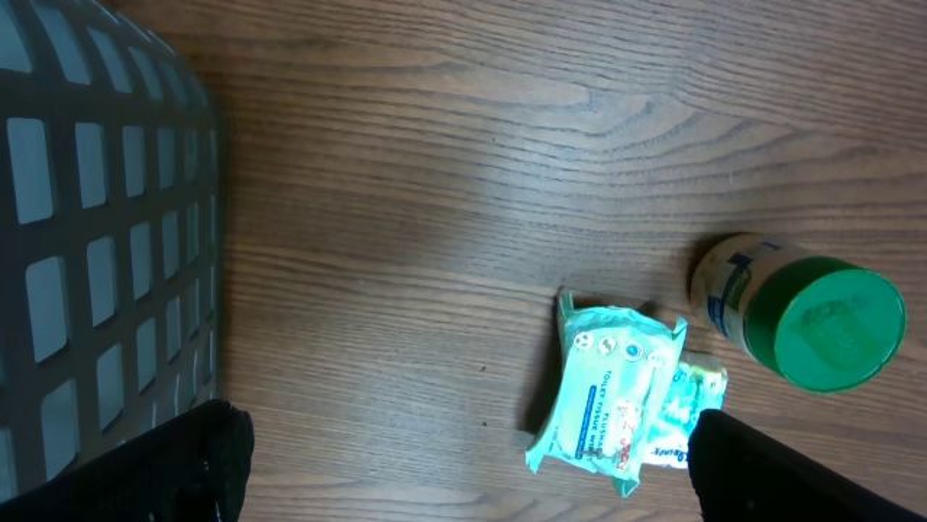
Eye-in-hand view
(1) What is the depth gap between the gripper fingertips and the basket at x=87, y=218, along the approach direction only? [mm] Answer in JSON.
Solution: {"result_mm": 52}
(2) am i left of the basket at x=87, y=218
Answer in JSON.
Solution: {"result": false}
